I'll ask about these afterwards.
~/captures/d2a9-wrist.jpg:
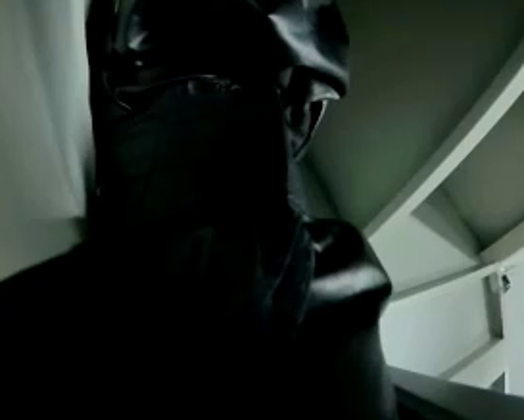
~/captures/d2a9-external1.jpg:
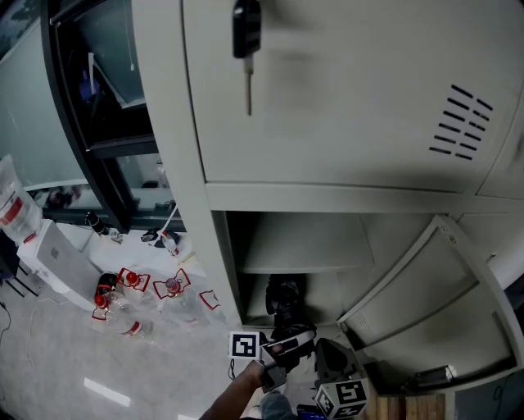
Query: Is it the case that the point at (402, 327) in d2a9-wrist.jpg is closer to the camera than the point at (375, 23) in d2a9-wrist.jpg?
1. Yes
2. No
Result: 2
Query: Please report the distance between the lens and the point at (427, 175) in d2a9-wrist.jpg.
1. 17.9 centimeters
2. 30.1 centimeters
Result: 1
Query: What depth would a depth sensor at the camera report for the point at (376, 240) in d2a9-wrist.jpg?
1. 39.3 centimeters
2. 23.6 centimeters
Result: 2
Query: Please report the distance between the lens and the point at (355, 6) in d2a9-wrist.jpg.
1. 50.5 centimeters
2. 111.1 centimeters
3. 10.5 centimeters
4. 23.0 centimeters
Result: 4
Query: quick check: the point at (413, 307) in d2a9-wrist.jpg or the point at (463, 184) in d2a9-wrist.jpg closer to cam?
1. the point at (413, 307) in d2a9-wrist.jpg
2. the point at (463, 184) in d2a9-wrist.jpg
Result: 1
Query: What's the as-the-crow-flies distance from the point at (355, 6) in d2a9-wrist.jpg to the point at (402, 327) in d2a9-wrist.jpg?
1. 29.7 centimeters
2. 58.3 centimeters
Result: 1
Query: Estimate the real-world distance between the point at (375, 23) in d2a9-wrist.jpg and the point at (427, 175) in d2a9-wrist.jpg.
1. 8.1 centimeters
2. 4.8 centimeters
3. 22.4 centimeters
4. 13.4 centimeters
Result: 4
